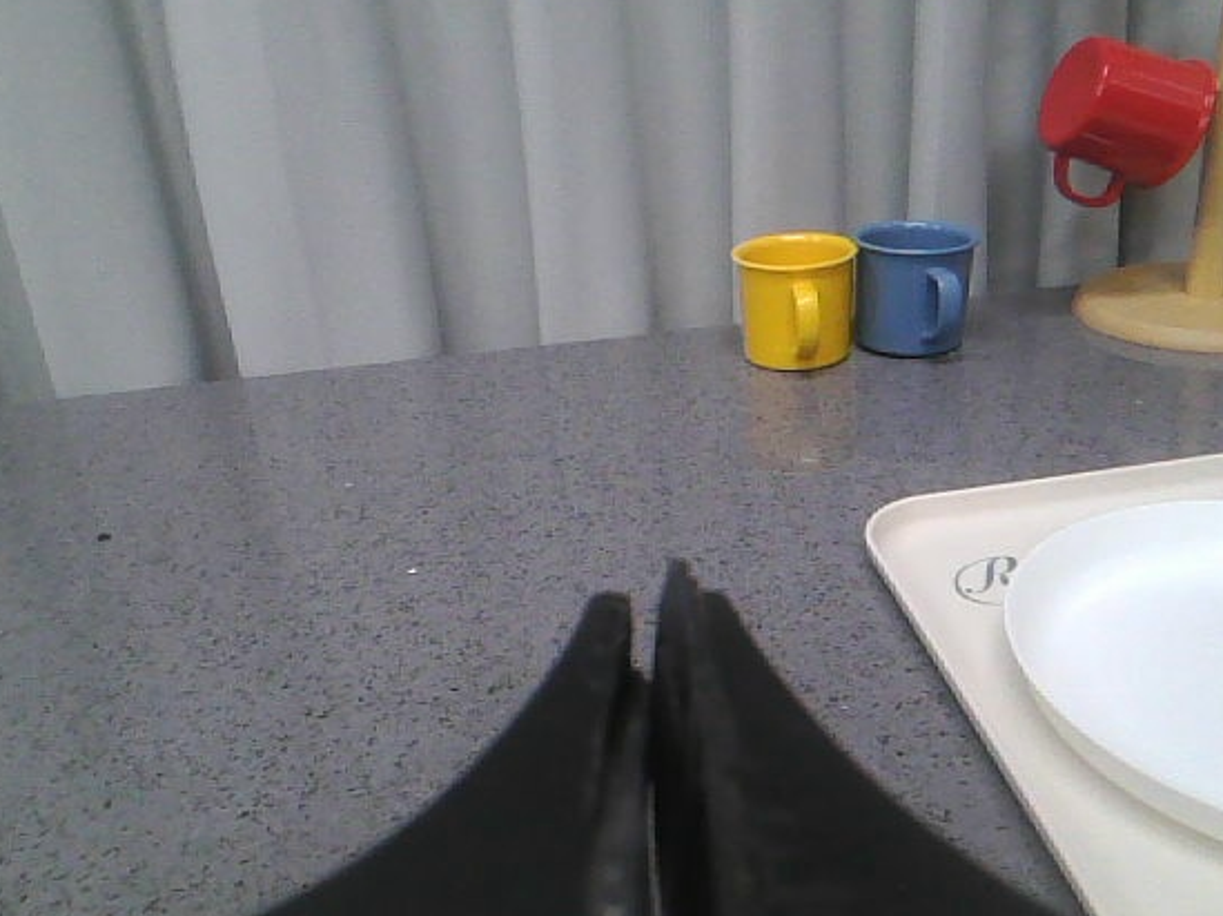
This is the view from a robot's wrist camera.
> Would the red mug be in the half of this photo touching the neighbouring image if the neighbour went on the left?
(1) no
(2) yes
1
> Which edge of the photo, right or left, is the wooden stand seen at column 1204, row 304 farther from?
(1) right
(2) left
2
